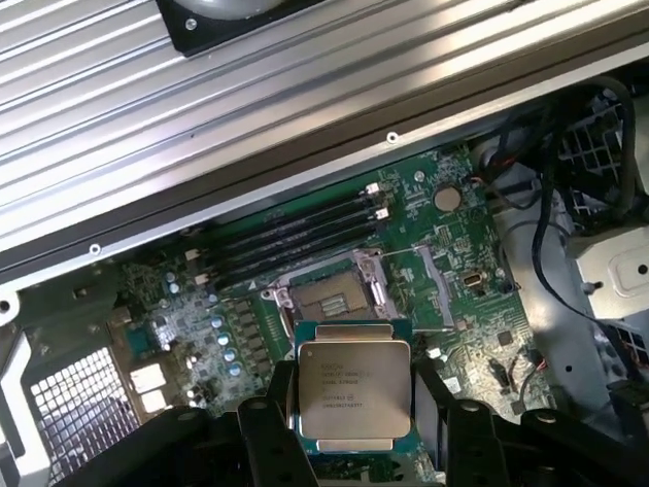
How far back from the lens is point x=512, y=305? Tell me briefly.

Along the camera's viewing axis, point x=512, y=305 is 325mm out.

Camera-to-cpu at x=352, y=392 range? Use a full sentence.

Looking through the camera, the cpu at x=352, y=392 is about 136mm away.

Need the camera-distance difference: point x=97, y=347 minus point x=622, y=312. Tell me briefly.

With point x=622, y=312 set to zero depth, point x=97, y=347 sits at 41mm.

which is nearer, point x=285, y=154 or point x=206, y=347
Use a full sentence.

Weighing point x=285, y=154 against point x=206, y=347 for camera distance, the nearer is point x=285, y=154.

